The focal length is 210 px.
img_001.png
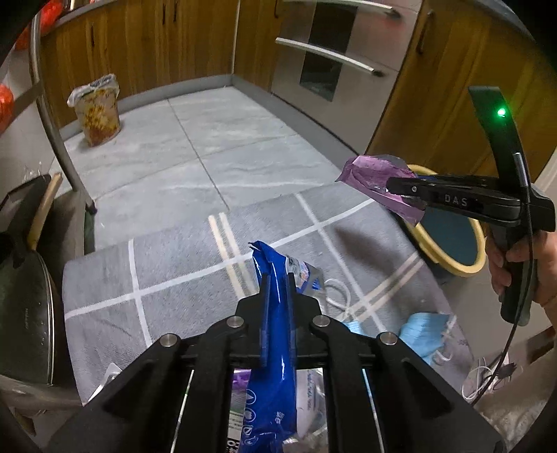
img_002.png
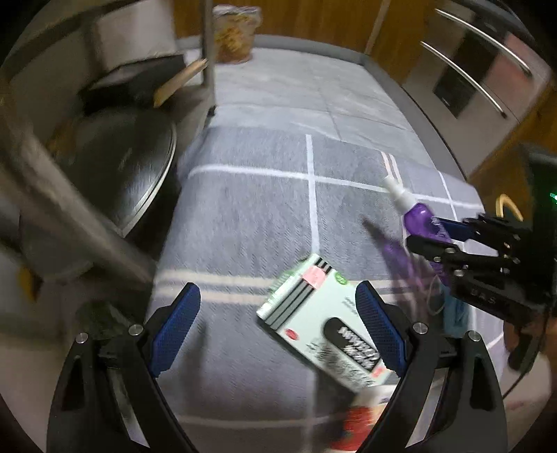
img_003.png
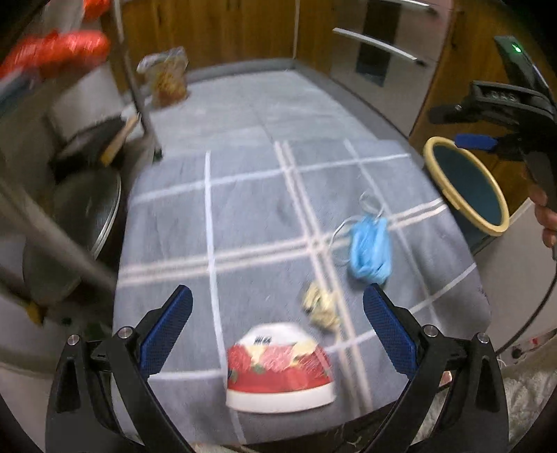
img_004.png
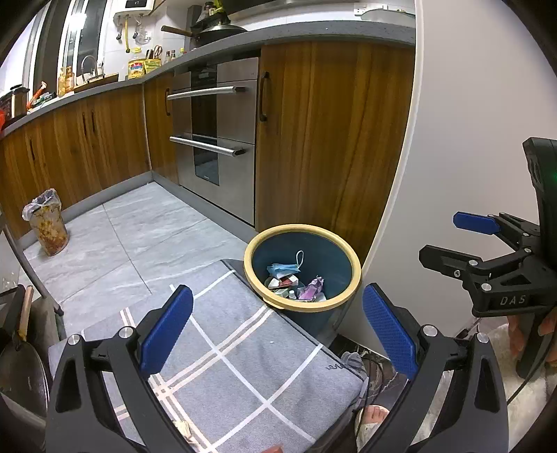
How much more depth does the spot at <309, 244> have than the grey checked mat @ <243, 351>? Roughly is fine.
26cm
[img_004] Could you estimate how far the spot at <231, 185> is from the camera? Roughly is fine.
79cm
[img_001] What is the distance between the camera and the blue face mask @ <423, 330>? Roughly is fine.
17cm
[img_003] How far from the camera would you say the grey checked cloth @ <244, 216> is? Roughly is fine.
26cm
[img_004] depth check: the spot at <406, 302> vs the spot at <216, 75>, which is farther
the spot at <216, 75>
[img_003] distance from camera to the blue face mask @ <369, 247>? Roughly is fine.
21cm
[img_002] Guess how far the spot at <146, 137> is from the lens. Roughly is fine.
23cm
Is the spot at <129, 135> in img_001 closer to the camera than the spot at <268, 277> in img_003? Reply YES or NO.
NO
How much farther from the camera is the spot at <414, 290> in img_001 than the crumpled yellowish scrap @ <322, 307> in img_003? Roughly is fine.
4cm
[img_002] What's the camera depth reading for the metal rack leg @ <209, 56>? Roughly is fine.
41cm
